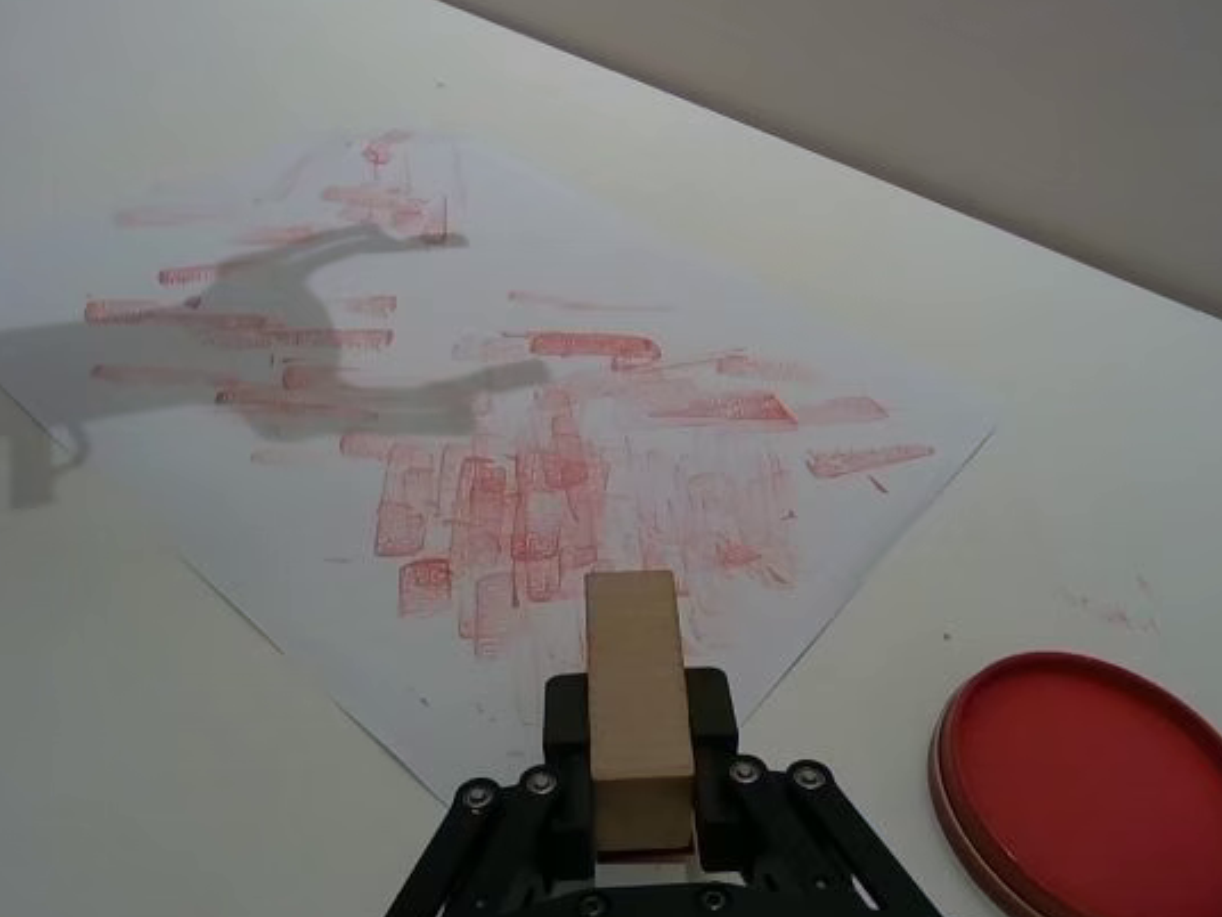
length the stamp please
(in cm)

I make the stamp about 5.1 centimetres.

